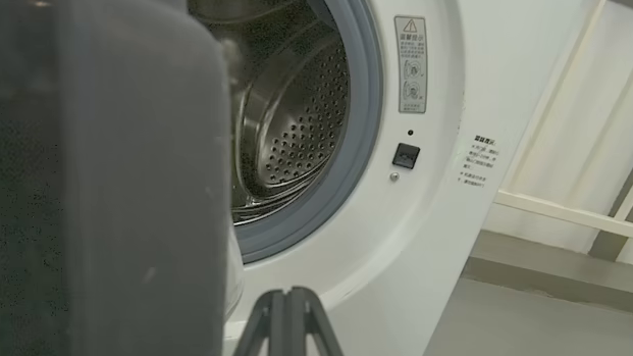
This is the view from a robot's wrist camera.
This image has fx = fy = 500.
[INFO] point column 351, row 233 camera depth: 49cm
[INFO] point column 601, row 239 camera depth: 156cm
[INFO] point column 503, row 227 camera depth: 154cm
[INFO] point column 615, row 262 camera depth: 156cm
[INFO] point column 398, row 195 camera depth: 48cm
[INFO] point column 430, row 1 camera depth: 42cm
